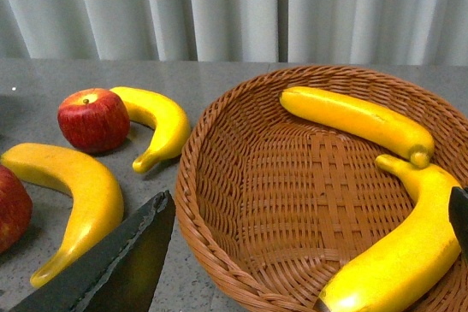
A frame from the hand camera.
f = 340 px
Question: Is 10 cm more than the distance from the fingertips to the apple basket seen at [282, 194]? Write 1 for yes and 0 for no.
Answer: 0

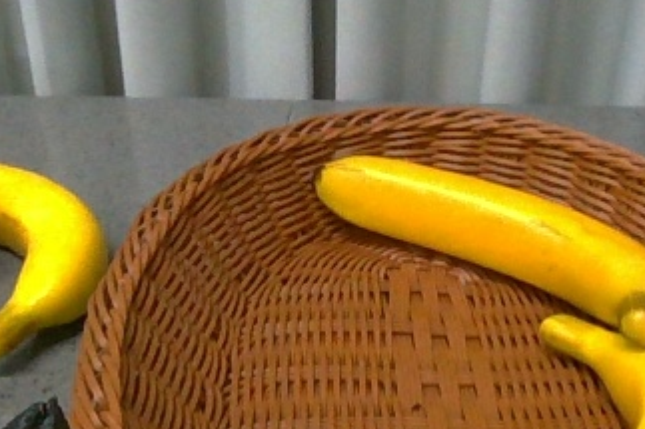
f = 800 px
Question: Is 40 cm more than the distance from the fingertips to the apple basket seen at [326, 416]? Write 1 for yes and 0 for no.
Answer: 1

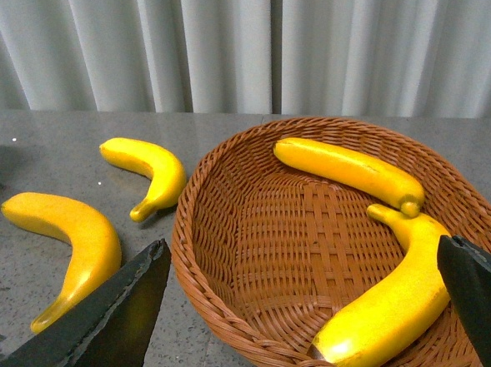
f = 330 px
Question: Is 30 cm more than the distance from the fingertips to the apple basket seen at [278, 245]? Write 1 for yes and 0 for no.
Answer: 1

